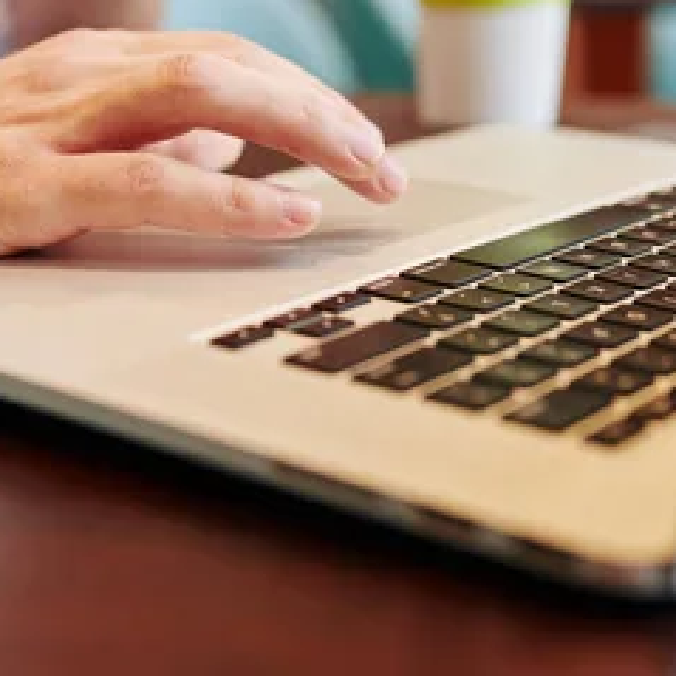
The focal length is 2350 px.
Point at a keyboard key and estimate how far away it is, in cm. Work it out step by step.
Pixel: (550, 239)
Edge pixels: (456, 258), (646, 213)
Span in the image = sqrt((646 - 456)**2 + (258 - 213)**2) = 195 px
True span ~ 6.5 cm
Distance from the camera = focal length * true span / span in the image = 2350 * 6.5 / 195 = 78.3 cm
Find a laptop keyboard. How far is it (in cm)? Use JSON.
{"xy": [558, 315], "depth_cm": 69.7}
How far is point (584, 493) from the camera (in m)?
0.593
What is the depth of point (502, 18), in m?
1.118
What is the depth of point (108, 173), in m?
0.765
